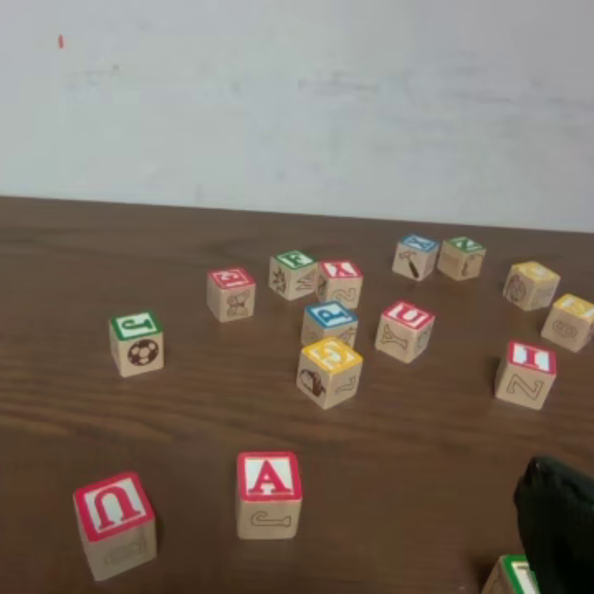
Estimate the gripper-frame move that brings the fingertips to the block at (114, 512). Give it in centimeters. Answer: 6.0 to the left, 12.1 down, 10.3 forward
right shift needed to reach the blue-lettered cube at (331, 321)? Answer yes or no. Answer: Yes
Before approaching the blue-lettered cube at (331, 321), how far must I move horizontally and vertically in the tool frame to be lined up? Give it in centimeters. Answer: 5.8 to the right, 10.9 down
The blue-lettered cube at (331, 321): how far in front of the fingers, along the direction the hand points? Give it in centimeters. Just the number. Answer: 26.1
